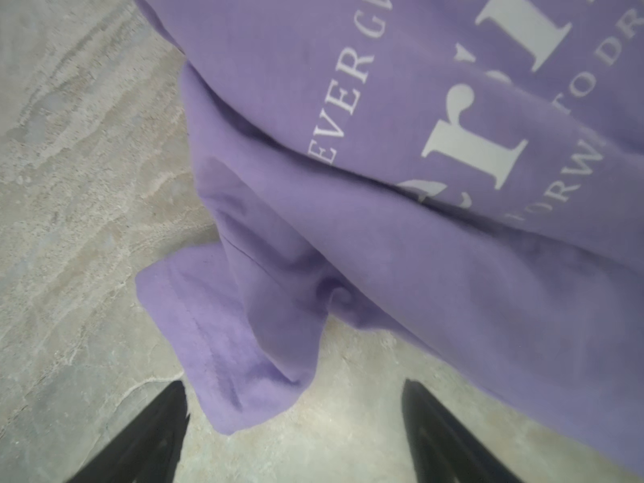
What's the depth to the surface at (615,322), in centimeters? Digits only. 13.9
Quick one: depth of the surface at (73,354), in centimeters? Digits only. 17.1
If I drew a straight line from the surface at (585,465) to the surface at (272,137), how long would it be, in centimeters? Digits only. 22.1
